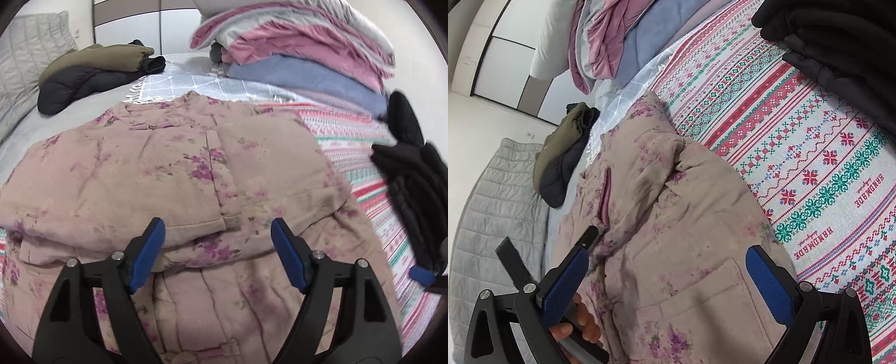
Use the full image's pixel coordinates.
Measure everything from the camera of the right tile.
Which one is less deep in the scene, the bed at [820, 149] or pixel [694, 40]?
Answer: Looking at the bed at [820, 149] and pixel [694, 40], what sits nearer the lens is the bed at [820, 149].
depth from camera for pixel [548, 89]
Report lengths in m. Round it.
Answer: Seen from the camera, pixel [548, 89] lies at a depth of 1.54 m.
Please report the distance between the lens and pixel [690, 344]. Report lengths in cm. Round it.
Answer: Looking through the camera, pixel [690, 344] is about 14 cm away.
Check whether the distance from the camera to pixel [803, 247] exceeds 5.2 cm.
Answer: yep
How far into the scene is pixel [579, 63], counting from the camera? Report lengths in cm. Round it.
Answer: Pixel [579, 63] sits 47 cm from the camera.
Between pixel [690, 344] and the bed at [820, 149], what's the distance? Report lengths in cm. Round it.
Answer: The distance separating pixel [690, 344] and the bed at [820, 149] is roughly 23 cm.
